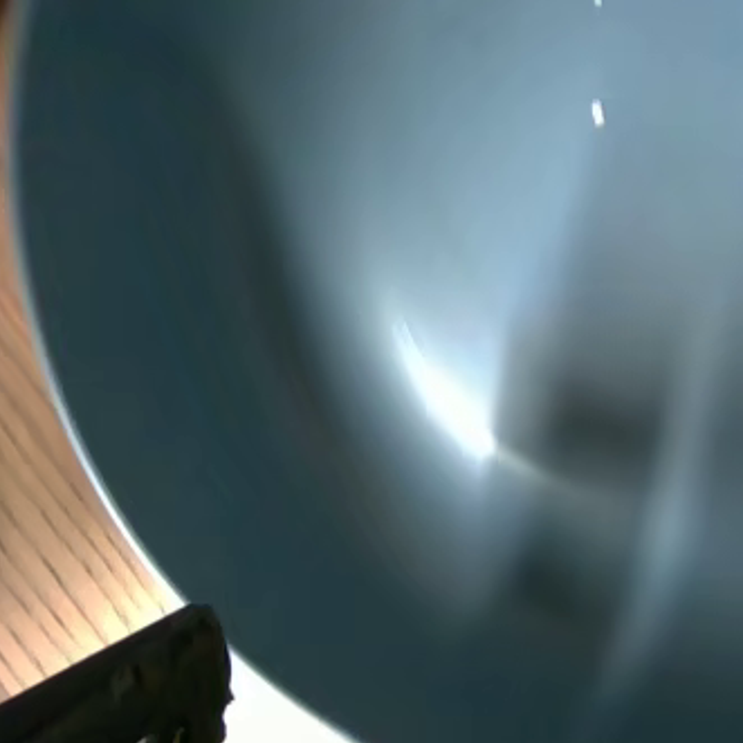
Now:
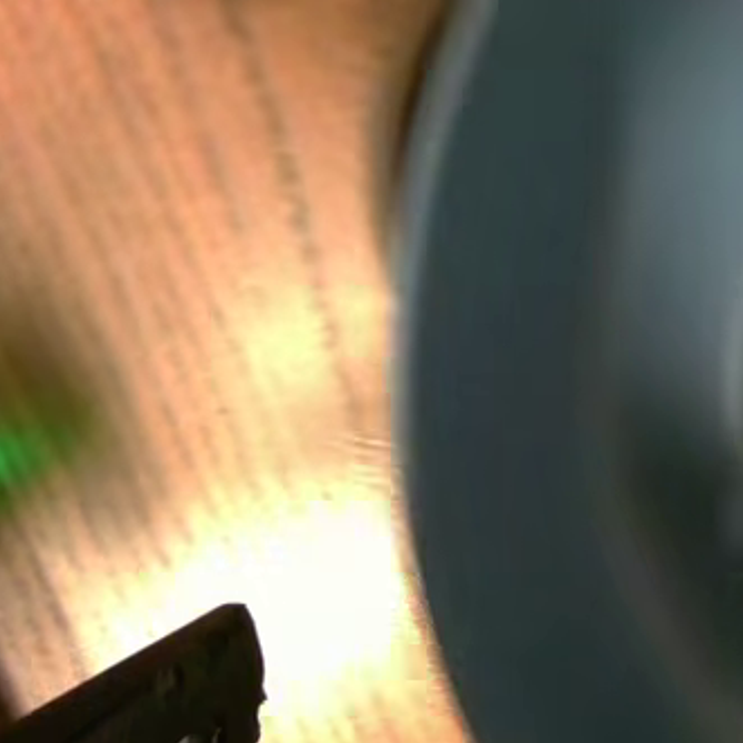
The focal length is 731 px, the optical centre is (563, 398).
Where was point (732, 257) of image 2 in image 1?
[365, 193]
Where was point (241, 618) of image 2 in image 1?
on the gripper
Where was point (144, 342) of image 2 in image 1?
out of view
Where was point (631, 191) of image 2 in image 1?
[258, 158]
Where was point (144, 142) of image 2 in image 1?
out of view
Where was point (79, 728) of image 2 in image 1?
on the gripper
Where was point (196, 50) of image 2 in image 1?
out of view
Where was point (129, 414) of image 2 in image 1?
out of view
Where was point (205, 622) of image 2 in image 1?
on the gripper
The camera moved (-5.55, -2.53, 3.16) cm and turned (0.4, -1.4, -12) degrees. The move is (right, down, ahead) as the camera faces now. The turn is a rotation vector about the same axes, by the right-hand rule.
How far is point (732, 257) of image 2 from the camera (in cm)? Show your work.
Match in image 1: (365, 193)
Lens distortion: small
Corrected for the turn = (365, 193) rotated by (-0.4, 1.4, 12) degrees = (430, 165)
Shift in x = 430 - 732 = -302 px
Pixels from centre = 430 - 563 = -133 px
Depth = (focal length · move right - pixels from centre · move ahead) / shift = (731 · (-5.55) - (-133) · 3.16) / (-302) = (-4057.05 - (-420.28)) / (-302) = -3636.77 / (-302) = 12.0 cm
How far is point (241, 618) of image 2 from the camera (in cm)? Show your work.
Match in image 1: it moves with the camera, so can't triangulate
Depth ≈ 9.1 cm
